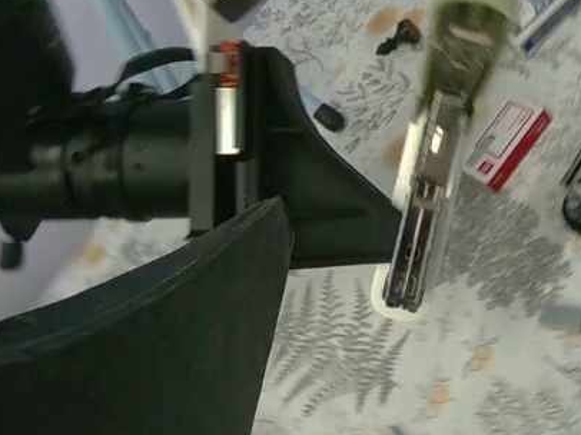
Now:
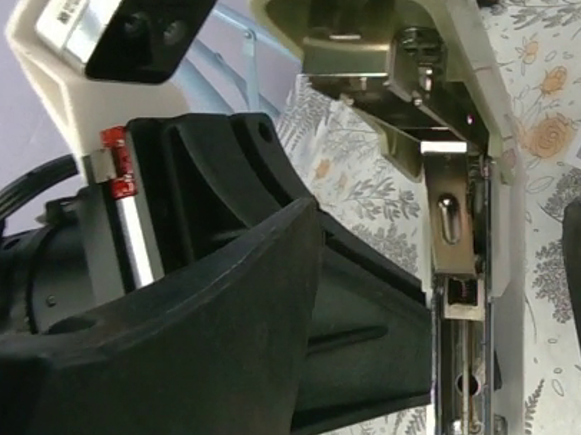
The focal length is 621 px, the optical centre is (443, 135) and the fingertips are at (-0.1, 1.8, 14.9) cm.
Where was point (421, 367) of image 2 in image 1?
[383, 237]
